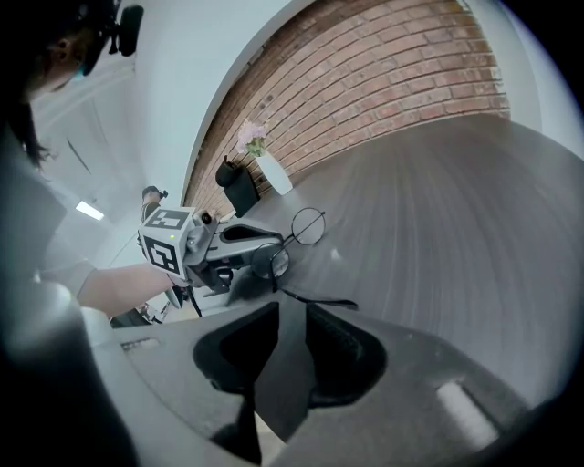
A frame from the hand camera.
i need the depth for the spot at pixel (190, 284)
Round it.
0.17 m
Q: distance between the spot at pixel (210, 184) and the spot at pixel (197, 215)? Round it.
1.57 m
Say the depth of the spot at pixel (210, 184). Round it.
1.41 m
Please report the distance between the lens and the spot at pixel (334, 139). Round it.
0.61 m
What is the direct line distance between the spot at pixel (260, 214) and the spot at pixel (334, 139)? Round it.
0.54 m
